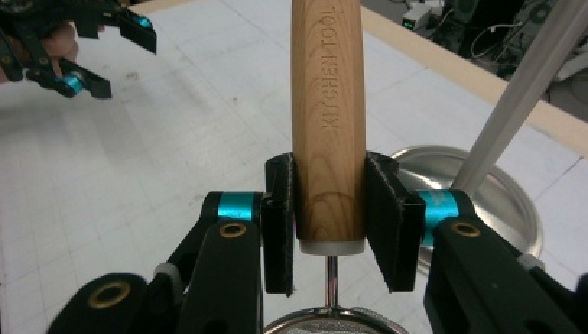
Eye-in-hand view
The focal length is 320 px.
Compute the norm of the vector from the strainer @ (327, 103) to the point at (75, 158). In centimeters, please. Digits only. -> 33.9
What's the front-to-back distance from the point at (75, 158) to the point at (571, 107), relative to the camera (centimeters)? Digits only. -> 98.7
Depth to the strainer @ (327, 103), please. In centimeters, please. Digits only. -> 9.6
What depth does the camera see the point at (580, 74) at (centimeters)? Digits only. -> 146.5
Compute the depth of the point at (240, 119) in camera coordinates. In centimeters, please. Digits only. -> 36.6
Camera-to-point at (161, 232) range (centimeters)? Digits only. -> 27.3
